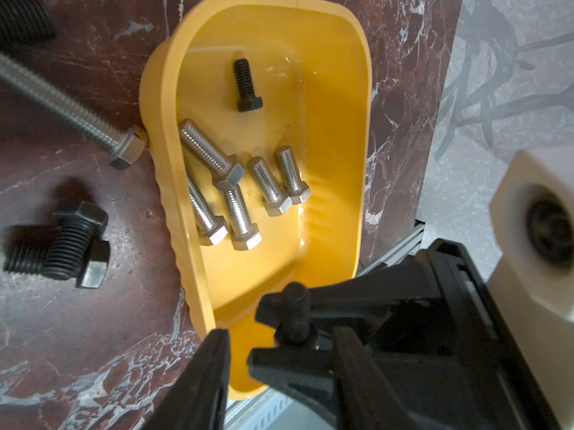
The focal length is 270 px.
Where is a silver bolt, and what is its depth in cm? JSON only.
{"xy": [299, 190], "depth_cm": 24.7}
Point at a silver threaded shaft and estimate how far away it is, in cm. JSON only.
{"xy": [6, 68], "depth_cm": 10.8}
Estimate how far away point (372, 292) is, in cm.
11.4
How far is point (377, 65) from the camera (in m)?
0.331
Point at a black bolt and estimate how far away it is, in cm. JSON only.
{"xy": [249, 101], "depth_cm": 18.7}
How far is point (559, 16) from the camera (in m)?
0.450
